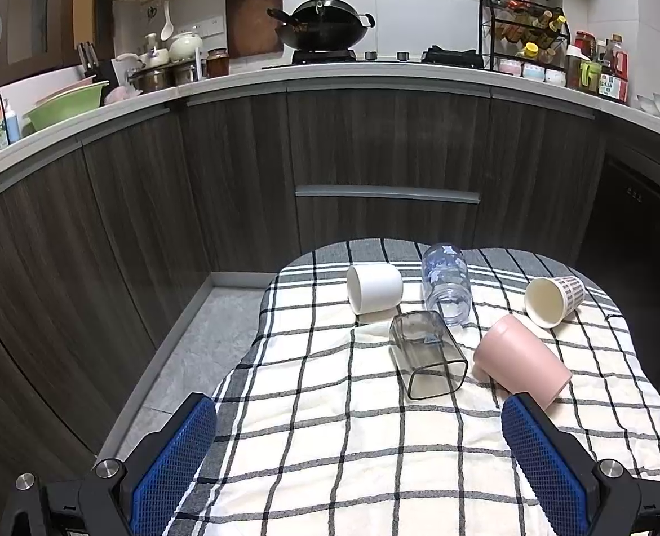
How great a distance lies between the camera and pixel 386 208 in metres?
1.10

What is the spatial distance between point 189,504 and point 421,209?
39.96 inches

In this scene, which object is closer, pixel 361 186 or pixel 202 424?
pixel 202 424

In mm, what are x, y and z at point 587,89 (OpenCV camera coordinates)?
(866, -654, 837)

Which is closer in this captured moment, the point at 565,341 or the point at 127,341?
the point at 565,341

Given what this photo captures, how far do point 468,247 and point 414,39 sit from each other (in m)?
0.95

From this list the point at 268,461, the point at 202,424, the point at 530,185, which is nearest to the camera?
the point at 202,424

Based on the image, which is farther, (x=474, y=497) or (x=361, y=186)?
(x=361, y=186)

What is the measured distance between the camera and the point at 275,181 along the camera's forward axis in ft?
3.65

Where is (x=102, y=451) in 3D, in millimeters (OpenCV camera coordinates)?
(-619, 464, 676)

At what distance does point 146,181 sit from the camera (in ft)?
2.98

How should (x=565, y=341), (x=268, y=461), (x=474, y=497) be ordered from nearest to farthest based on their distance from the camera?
(x=474, y=497) → (x=268, y=461) → (x=565, y=341)

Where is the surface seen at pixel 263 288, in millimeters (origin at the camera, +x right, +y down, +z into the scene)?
(-270, 82, 1387)

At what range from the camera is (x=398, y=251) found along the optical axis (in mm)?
630

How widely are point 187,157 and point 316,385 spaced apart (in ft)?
3.35

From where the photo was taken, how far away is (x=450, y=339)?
0.36 meters

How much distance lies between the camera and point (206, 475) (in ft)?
0.94

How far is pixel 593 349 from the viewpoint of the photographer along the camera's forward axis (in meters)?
0.38

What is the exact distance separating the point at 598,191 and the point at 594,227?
0.407ft

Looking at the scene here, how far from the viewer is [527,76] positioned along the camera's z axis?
3.254 ft

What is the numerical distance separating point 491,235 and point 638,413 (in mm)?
868

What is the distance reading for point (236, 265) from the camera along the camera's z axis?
1.33 meters

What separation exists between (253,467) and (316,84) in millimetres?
965
